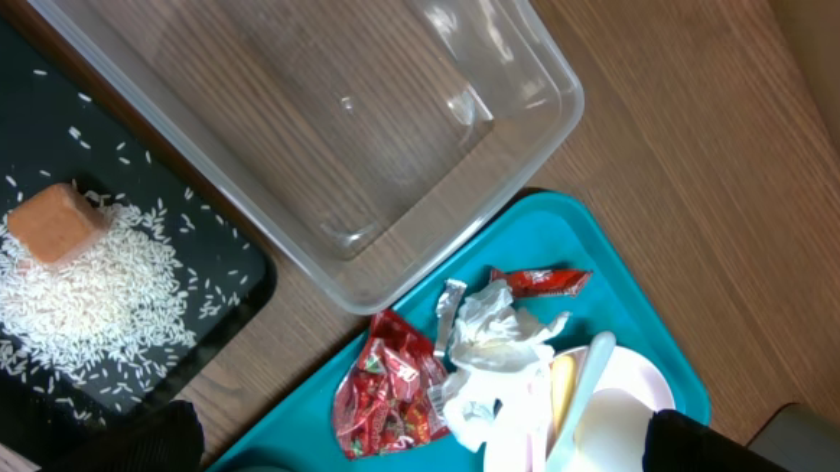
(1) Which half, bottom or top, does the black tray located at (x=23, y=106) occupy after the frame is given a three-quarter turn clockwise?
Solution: bottom
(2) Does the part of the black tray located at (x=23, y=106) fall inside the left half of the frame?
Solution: yes
